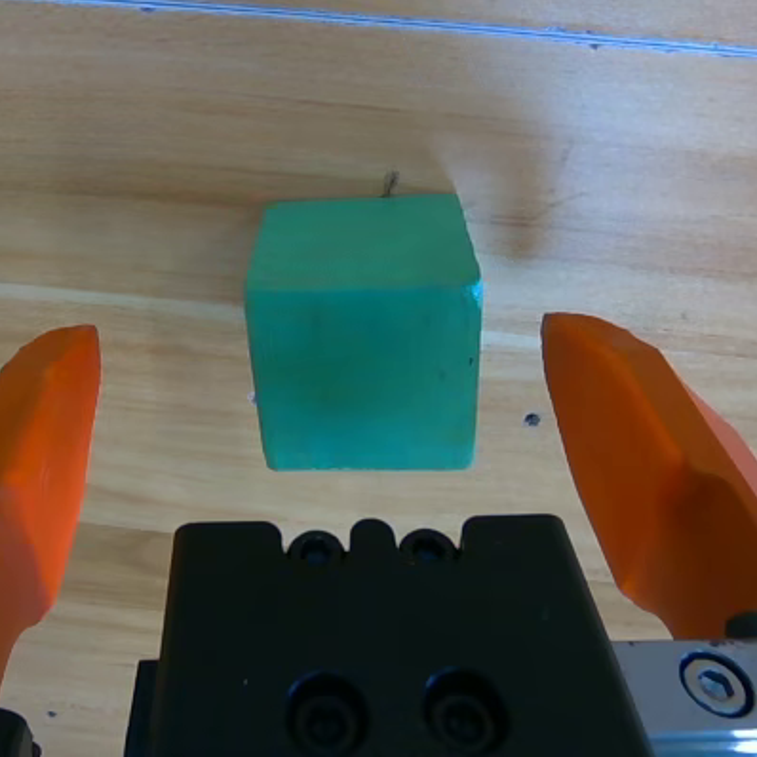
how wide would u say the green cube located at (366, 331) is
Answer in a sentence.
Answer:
A gripper closing on the green cube located at (366, 331) needs an opening of about 39 mm.
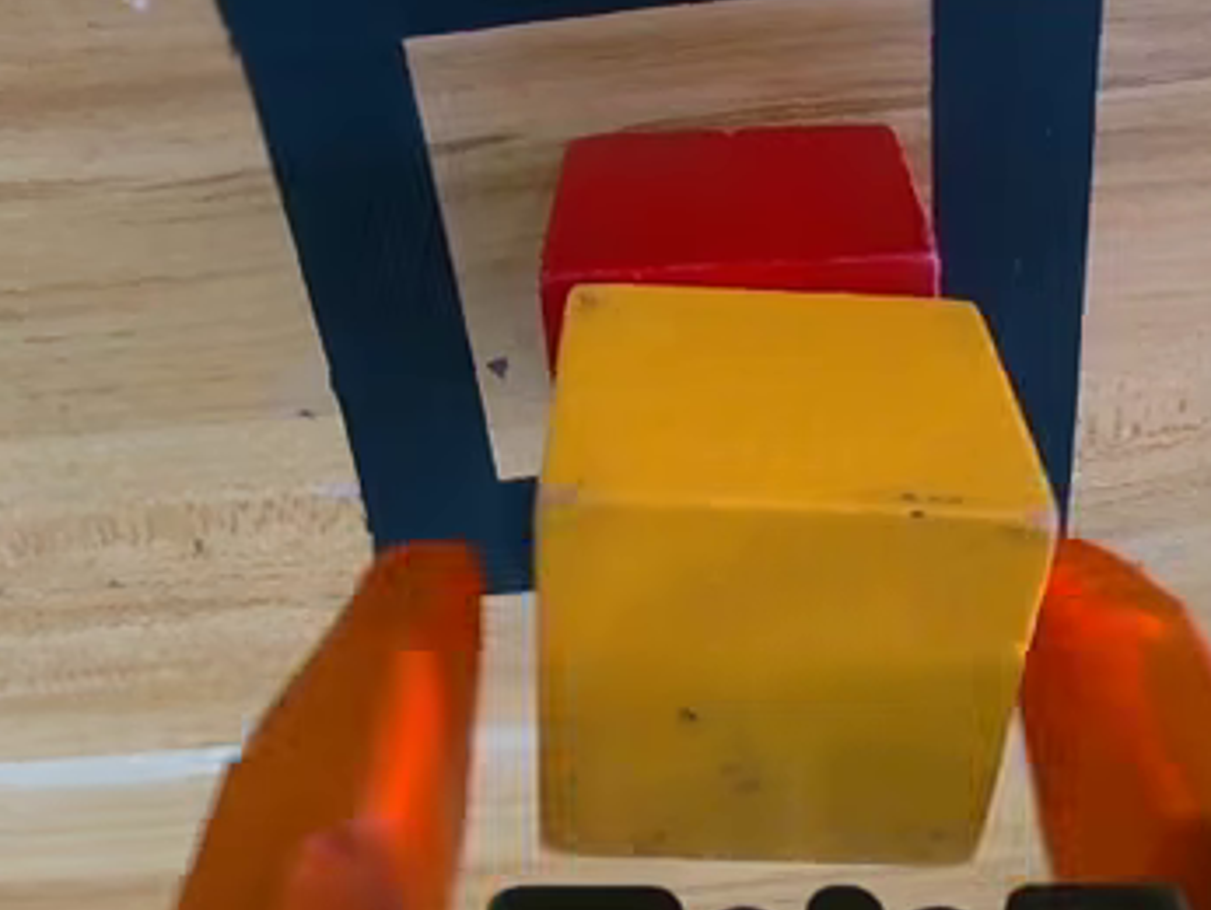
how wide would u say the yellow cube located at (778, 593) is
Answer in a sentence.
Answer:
A gripper closing on the yellow cube located at (778, 593) needs an opening of about 40 mm.
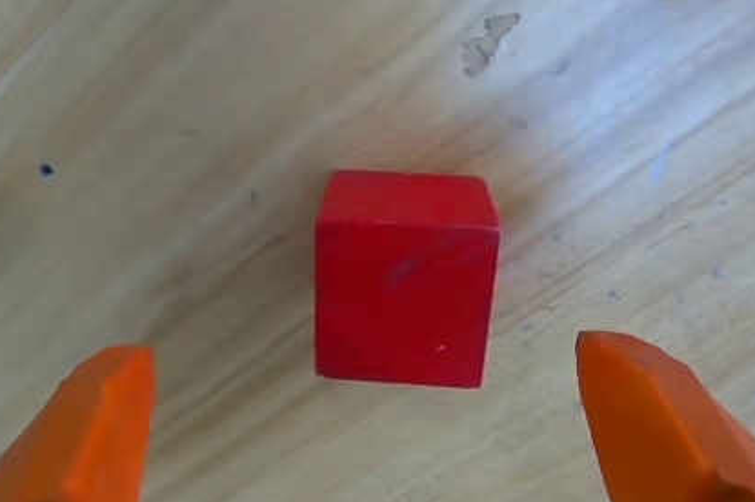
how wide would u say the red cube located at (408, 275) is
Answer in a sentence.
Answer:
A gripper closing on the red cube located at (408, 275) needs an opening of about 39 mm.
